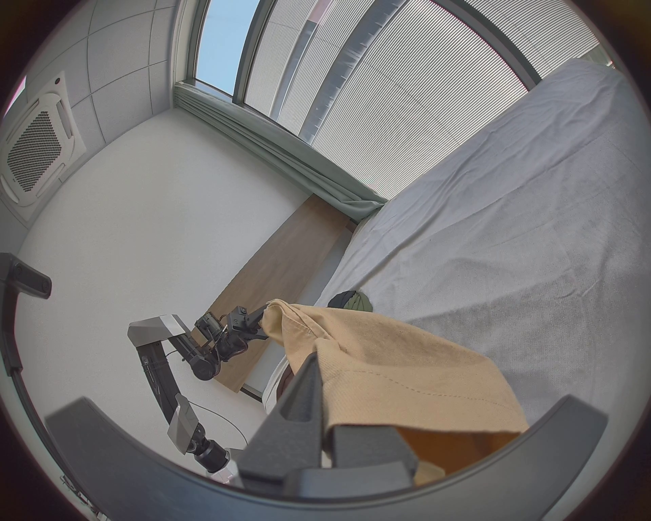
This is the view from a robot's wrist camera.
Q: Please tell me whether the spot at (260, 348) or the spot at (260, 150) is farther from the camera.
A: The farther one is the spot at (260, 150).
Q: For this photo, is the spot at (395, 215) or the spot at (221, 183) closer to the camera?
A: Pretty sure it's the spot at (395, 215).
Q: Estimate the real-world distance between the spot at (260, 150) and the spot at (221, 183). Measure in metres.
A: The distance is about 0.425 m.
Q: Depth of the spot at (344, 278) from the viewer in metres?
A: I'd say 0.906 m.
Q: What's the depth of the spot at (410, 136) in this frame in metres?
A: 0.874 m or so.
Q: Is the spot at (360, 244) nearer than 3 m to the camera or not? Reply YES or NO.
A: YES
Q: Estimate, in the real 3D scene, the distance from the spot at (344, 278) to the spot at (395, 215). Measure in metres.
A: Best guess: 0.440 m.
